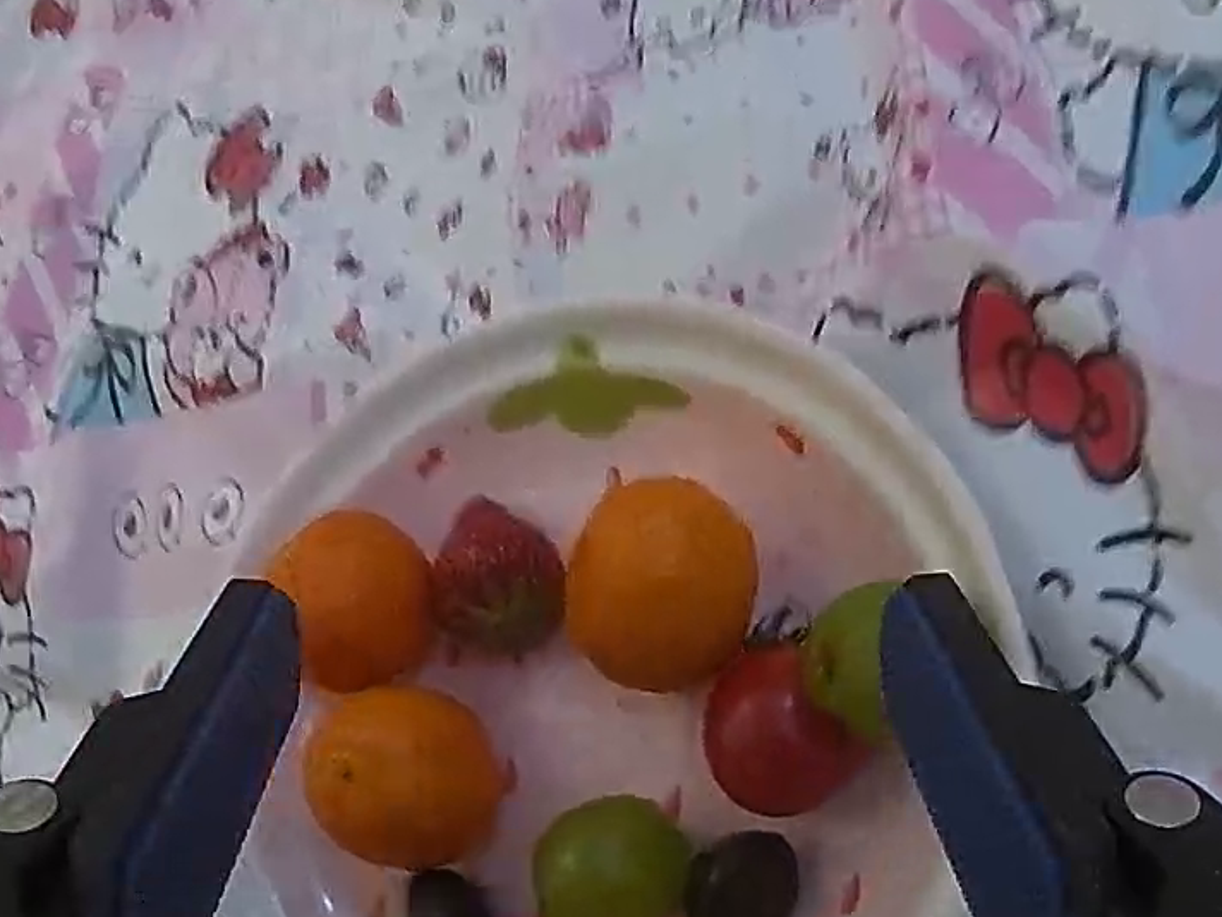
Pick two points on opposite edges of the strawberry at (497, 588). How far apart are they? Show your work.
True span ≈ 3.1 cm
Opposite edges: (466, 645), (533, 526)
Span in the image = √((533 − 466)² + (645 − 526)²) = 137 px
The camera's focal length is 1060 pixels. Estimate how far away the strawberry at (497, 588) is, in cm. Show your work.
Depth = focal length × true span ÷ span in the image = 1060 × 3.1 ÷ 137 = 24.0 cm
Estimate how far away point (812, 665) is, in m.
0.177
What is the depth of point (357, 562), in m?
0.230
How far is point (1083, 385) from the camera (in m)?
0.188
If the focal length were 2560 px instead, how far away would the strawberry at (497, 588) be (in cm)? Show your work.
Depth = focal length × true span ÷ span in the image = 2560 × 3.1 ÷ 137 = 57.9 cm
